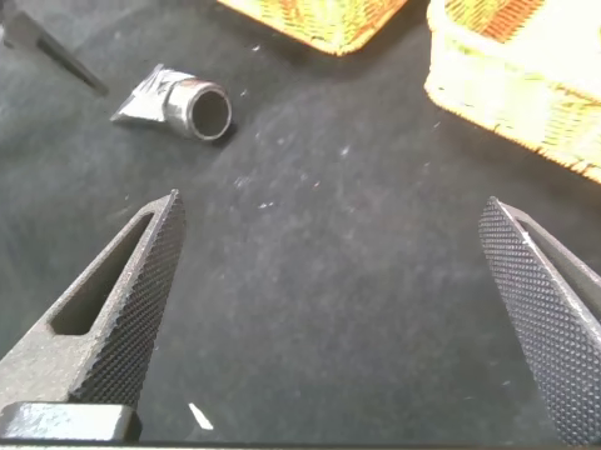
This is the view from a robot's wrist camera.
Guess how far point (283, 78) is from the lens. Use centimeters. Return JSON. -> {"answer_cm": 36.1}
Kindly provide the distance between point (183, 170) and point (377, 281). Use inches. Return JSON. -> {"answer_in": 7.5}
